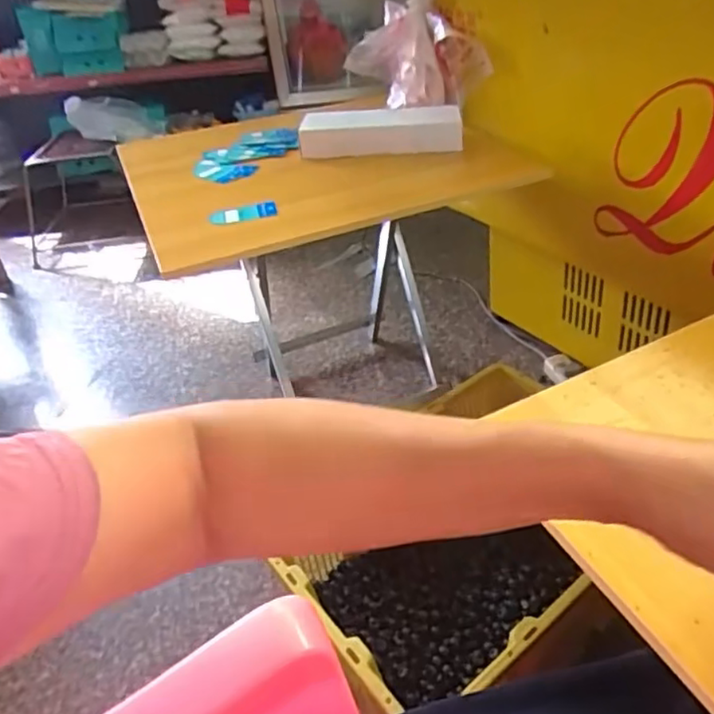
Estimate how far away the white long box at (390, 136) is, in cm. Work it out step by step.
Endpoints: (297, 137), (462, 128)
Actual span ≈ 29.4 cm
Span in pixels = √((462 - 297)² + (137 - 128)²) = 165 px
Focal length ≈ 630 px
Distance from the camera = focal length · actual span / span in pixels = 630 · 29.4 / 165 = 112.3 cm
